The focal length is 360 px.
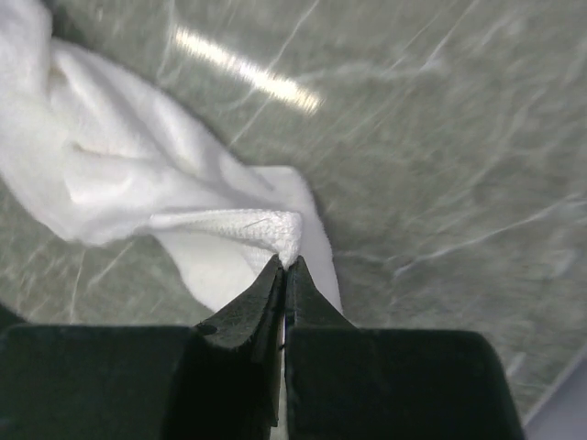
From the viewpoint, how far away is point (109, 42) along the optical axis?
398 mm

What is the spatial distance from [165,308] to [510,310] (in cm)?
37.9

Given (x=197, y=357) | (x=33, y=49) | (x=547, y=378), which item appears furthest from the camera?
(x=33, y=49)

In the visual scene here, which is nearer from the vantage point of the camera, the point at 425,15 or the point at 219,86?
the point at 425,15

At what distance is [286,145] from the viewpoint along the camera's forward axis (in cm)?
36.9

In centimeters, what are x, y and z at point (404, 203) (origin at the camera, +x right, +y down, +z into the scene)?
(10.0, -1.4, 35.2)

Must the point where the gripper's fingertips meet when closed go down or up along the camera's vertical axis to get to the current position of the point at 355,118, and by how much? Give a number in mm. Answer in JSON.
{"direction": "up", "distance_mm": 115}

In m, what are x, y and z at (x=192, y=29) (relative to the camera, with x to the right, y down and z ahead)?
(-0.114, -0.197, 0.373)

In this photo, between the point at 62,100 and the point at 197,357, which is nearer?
the point at 197,357

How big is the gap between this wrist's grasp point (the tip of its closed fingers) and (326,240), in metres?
0.222

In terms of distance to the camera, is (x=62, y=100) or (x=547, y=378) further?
(x=62, y=100)

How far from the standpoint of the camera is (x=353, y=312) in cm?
38.1

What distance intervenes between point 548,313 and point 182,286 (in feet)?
1.262

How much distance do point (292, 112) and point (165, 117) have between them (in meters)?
0.134

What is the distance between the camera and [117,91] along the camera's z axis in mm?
383

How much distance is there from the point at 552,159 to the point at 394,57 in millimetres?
168

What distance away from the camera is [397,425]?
2.8 cm

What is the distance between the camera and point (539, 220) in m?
0.326

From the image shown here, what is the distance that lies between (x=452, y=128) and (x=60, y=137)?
41.0 centimetres

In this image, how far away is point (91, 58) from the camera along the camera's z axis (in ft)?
1.276

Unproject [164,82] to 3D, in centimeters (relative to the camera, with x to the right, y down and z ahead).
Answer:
(-14.8, -14.8, 39.0)

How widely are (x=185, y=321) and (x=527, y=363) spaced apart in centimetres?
37.1

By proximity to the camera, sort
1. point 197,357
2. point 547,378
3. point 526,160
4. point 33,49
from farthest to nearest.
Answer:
point 33,49 > point 547,378 > point 526,160 > point 197,357

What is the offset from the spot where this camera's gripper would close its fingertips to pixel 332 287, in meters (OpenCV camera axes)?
(0.038, 0.052, 0.221)

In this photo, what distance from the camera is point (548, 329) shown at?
0.339 m

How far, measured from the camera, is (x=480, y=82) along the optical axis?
12.57 inches

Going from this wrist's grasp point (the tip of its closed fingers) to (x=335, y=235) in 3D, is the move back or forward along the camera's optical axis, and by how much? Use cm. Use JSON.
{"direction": "forward", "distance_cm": 22.3}
